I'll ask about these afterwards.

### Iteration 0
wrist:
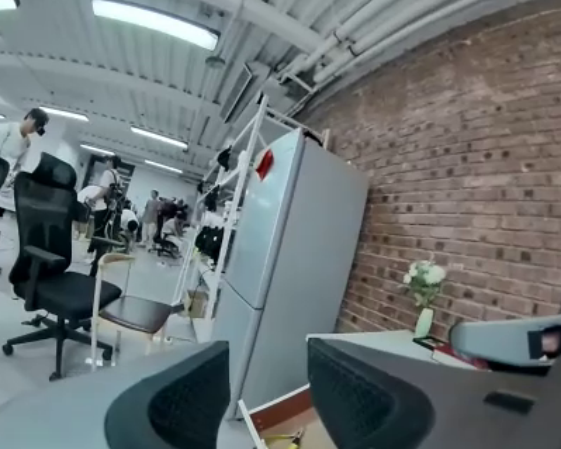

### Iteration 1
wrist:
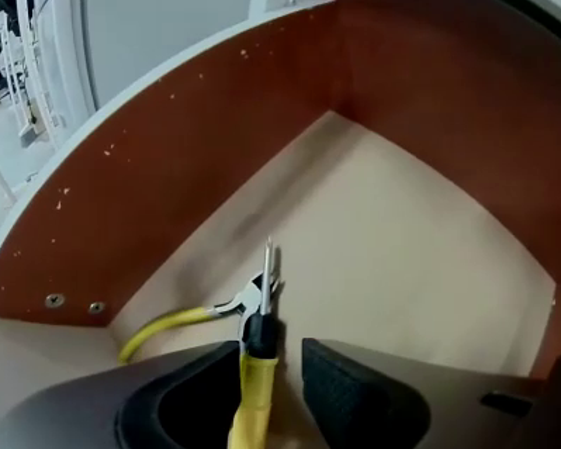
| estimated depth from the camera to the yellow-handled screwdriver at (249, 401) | 10 centimetres |
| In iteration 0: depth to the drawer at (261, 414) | 44 centimetres |
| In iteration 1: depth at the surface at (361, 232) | 14 centimetres |
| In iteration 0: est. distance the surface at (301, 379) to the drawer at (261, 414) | 68 centimetres |
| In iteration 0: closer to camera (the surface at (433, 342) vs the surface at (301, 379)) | the surface at (433, 342) |
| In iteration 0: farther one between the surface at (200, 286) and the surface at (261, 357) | the surface at (200, 286) |
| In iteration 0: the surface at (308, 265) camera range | 99 centimetres |
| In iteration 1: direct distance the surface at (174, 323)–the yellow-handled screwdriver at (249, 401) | 7 centimetres |
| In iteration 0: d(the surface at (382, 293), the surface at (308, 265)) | 43 centimetres |
